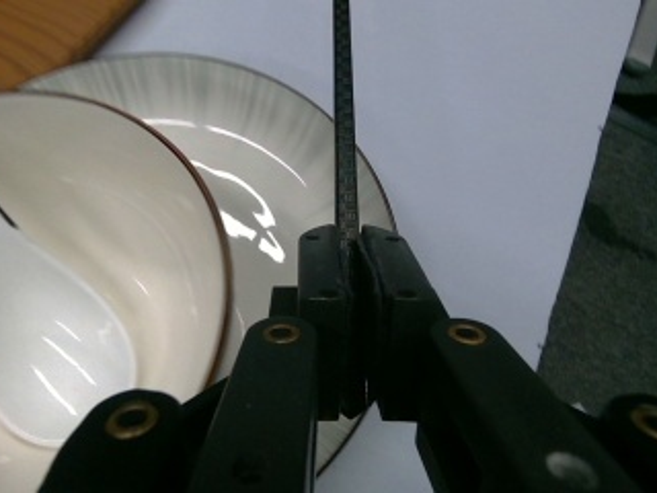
I wonder if the point at (x=56, y=249) is further away from the camera than the point at (x=387, y=247). True or false?

True.

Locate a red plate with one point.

No red plate in view, so I can't say.

What's the 3D distance the point at (x=362, y=99) to the point at (x=37, y=202), in metres?

Estimated: 0.147 m.

